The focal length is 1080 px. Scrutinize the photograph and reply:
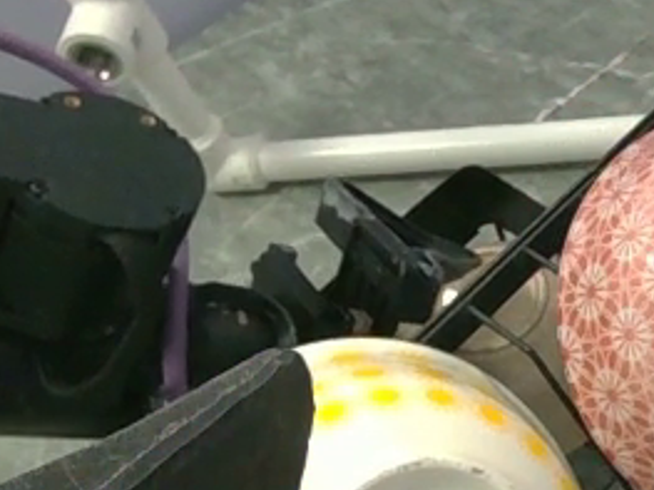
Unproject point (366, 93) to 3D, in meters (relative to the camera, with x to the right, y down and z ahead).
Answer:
(0.029, -0.103, 0.747)

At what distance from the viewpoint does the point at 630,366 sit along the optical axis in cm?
24.4

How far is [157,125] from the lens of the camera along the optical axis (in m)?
0.353

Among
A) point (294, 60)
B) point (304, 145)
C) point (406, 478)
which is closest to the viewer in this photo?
point (406, 478)

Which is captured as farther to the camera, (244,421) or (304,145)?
(304,145)

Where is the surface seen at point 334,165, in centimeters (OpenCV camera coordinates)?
(0.7, -4.9, 68.7)

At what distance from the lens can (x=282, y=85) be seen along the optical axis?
78.0cm

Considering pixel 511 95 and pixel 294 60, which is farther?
pixel 294 60

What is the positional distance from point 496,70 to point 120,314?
43.6cm

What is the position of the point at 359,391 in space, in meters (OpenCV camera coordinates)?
(0.008, 0.032, 0.244)

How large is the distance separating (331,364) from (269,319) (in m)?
0.143

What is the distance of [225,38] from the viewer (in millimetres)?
835

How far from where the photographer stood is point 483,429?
23.8 cm

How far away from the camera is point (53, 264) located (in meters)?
0.328

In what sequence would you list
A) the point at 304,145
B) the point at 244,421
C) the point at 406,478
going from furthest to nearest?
the point at 304,145
the point at 406,478
the point at 244,421

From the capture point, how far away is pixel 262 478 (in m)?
0.134

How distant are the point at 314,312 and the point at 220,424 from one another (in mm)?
275

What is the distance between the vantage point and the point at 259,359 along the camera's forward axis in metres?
0.144

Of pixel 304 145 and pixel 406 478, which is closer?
pixel 406 478

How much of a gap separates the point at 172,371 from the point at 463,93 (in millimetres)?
401

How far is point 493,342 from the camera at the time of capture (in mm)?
304

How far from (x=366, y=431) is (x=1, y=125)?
15.1 cm

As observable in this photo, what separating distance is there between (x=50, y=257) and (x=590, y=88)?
44.2cm
